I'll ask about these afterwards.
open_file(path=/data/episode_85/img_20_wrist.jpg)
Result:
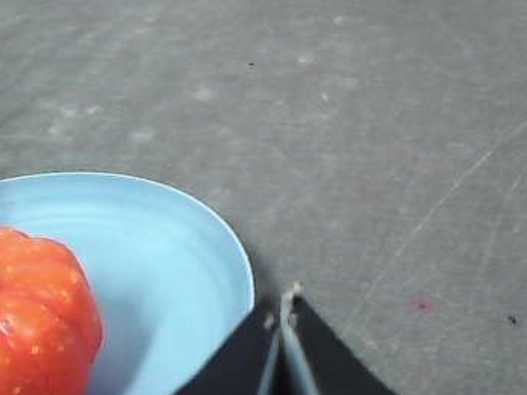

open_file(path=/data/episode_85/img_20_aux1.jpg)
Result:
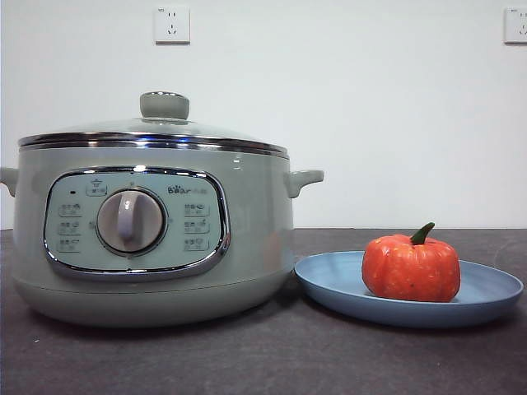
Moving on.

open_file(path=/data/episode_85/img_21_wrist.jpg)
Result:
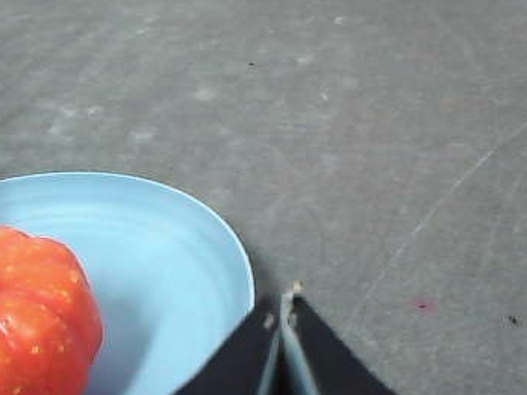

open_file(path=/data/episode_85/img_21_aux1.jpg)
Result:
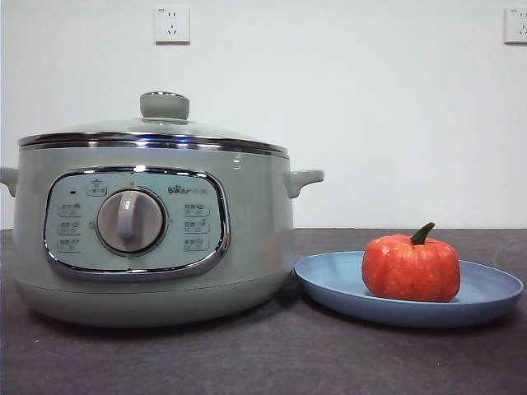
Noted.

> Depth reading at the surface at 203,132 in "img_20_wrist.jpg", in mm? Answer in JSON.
{"result_mm": 429}
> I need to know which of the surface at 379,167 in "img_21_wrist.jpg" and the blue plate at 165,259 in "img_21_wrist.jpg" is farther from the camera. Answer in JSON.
{"result": "surface at 379,167 in \"img_21_wrist.jpg\""}
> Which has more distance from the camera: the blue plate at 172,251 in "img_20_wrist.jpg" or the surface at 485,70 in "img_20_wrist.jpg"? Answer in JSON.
{"result": "surface at 485,70 in \"img_20_wrist.jpg\""}
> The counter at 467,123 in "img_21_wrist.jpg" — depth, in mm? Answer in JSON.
{"result_mm": 415}
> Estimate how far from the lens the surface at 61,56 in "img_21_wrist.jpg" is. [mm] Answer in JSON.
{"result_mm": 540}
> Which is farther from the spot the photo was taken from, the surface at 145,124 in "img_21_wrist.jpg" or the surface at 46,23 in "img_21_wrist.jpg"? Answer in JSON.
{"result": "surface at 46,23 in \"img_21_wrist.jpg\""}
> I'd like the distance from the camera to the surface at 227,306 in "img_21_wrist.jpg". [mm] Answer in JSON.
{"result_mm": 291}
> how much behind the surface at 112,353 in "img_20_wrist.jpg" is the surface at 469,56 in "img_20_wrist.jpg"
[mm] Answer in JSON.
{"result_mm": 209}
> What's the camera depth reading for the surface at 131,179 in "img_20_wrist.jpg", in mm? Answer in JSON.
{"result_mm": 345}
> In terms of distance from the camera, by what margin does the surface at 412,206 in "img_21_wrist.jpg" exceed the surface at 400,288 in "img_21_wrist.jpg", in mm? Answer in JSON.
{"result_mm": 47}
